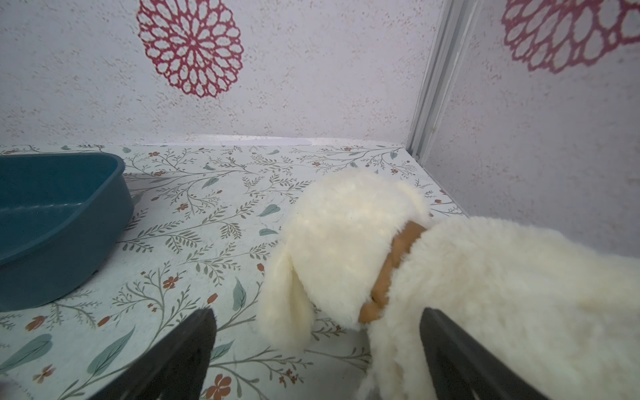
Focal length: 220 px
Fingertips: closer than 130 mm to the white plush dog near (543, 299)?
Yes.
